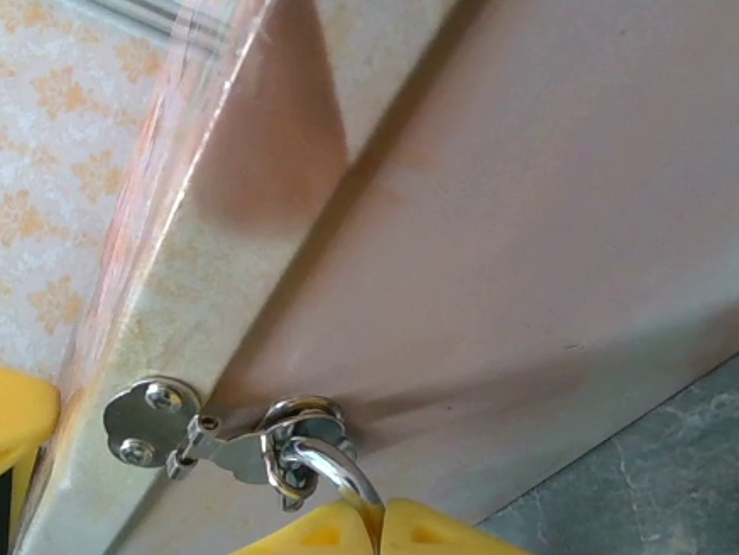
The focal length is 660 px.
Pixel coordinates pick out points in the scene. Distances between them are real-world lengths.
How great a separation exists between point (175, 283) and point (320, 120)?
0.087ft

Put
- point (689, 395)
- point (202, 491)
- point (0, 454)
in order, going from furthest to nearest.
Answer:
point (0, 454) → point (202, 491) → point (689, 395)

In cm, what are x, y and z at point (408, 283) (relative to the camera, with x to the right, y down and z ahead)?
(0.5, 0.1, 8.0)

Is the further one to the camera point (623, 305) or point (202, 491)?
point (202, 491)

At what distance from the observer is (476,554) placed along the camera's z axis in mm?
74

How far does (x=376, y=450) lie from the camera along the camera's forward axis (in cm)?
11.2

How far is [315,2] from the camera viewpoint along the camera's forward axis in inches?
2.07

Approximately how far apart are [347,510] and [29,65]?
0.736m

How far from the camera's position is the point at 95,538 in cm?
13.8

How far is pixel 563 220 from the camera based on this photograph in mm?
75

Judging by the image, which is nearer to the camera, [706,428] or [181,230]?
[181,230]

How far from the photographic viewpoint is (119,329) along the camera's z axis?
8.1cm

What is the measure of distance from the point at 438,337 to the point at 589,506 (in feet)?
0.172

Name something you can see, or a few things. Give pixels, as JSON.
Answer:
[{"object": "hasp ring", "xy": [288, 435]}]

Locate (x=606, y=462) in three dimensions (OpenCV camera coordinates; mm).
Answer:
(42, 33, 117)

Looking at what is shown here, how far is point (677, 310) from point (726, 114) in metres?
0.032

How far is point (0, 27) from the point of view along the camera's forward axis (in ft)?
2.220

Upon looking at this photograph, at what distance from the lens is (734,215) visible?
7.6 cm
